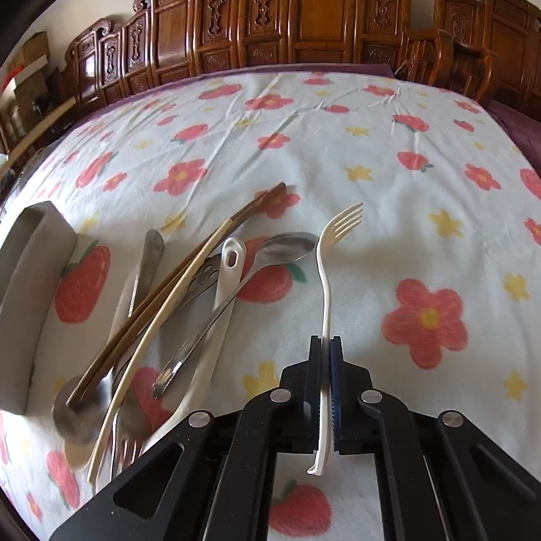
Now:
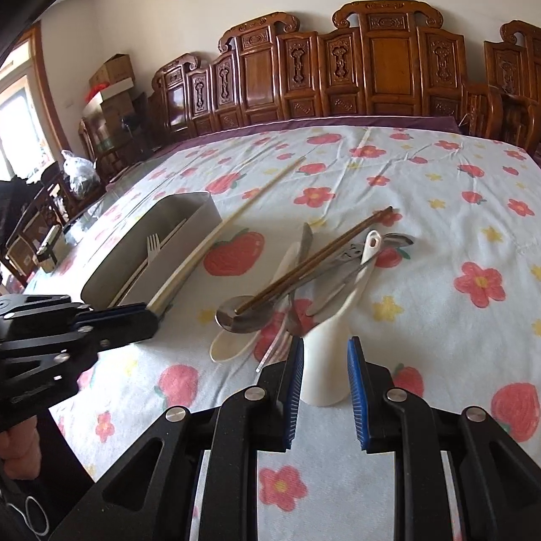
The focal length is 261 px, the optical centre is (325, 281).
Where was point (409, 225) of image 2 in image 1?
[310, 214]
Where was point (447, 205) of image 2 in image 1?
[376, 174]
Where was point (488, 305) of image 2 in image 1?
[439, 363]
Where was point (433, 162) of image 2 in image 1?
[357, 111]
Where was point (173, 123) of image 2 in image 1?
[84, 96]
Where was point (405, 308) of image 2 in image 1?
hidden
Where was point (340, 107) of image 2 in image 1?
[258, 57]
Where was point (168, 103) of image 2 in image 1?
[79, 75]
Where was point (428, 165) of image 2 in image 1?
[350, 115]
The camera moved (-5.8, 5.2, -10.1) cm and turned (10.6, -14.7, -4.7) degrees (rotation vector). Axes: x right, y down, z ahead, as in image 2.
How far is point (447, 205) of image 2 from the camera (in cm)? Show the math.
In image 1: (376, 174)
Lens distortion: too large to triangulate
Depth by eye ≈ 30.5 cm
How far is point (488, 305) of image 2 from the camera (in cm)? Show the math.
In image 1: (439, 363)
Lens distortion: too large to triangulate
Depth by eye ≈ 20.2 cm
